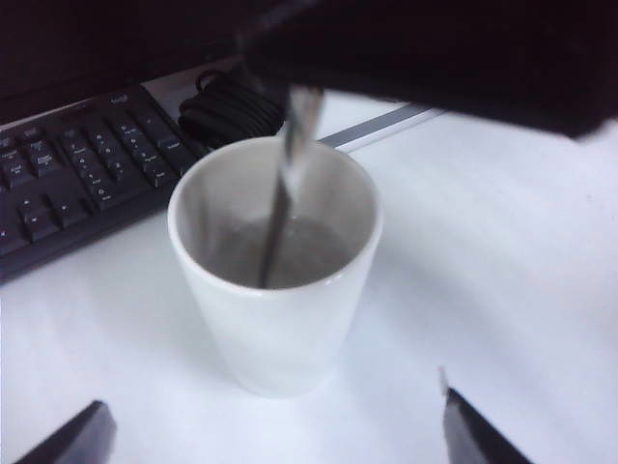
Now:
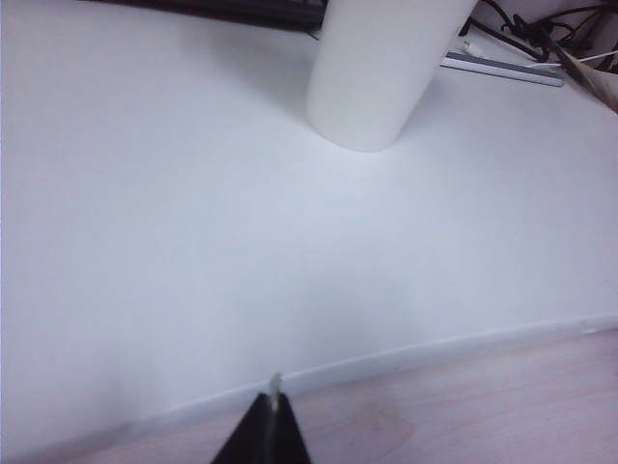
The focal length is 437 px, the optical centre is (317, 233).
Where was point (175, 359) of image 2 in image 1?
out of view
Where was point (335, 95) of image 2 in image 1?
[245, 374]
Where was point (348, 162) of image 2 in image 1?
[292, 423]
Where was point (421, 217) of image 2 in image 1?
out of view
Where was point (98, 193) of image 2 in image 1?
out of view
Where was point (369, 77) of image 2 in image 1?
[274, 369]
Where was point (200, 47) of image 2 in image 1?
[76, 317]
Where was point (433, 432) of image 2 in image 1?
out of view
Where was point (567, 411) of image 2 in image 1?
out of view
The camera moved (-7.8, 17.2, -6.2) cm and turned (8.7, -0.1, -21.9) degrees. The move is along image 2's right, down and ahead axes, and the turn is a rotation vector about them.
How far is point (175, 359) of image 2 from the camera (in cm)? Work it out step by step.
Same point in image 1: out of view, so can't triangulate
Estimated depth ~ 16.6 cm
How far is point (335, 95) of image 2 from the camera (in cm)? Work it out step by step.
Same point in image 1: (245, 374)
Lens distortion: small
Without the rotation = (245, 374) rotated by (-8.7, 0.1, 21.9) degrees = (179, 410)
Shift in y = 410 - 95 = 315 px
Pixels from centre = 410 - 233 = 177 px
Depth = (focal length * move down - pixels from centre * move ahead) / shift = (437 * 17.2 - 177 * (-6.2)) / 315 = (7516.4 - (-1097.4)) / 315 = 8613.8 / 315 = 27.3 cm
